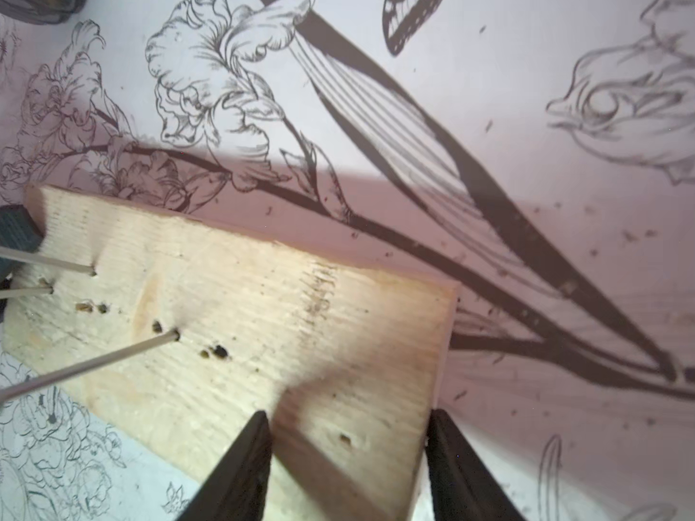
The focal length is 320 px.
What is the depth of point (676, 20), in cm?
9.7
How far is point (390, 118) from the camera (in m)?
0.130
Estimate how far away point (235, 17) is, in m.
0.162
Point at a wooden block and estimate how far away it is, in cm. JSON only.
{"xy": [333, 334], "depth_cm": 8.8}
